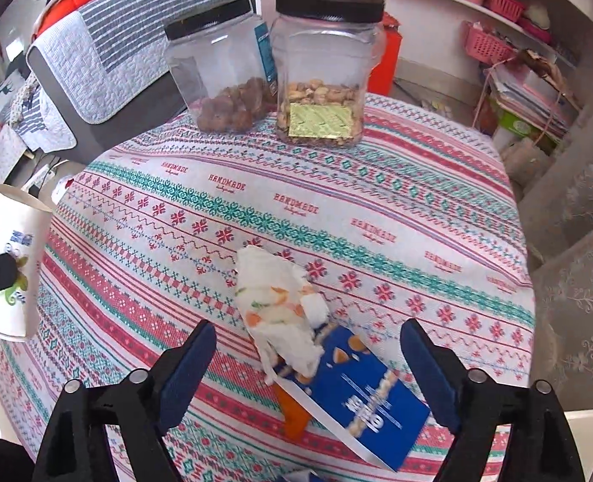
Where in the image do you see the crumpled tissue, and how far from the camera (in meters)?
[280, 308], 0.137 meters

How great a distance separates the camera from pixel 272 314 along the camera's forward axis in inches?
5.33

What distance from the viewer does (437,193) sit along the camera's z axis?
0.235 m

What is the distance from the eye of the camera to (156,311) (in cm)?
19.5

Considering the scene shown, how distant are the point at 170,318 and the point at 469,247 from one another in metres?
0.272

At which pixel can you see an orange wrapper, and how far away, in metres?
(293, 414), 0.141 metres

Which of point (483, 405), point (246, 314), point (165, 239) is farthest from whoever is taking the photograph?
point (165, 239)

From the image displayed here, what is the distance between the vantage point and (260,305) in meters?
0.139

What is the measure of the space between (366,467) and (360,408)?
66 mm

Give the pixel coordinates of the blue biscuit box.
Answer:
(356, 397)

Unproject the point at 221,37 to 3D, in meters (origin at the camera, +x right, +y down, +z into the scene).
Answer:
(-0.071, -0.188, 0.179)

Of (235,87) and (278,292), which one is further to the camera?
(235,87)

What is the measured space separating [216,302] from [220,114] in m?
0.208

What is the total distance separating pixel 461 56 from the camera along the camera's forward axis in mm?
653

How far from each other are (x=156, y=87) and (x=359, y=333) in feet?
2.502

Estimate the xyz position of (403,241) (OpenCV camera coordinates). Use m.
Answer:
(0.091, -0.001, 0.211)

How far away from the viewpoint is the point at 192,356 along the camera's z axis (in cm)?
8.6

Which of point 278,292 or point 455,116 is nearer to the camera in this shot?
point 278,292

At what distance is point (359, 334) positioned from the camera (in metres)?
0.178

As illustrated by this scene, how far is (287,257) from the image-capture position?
213mm
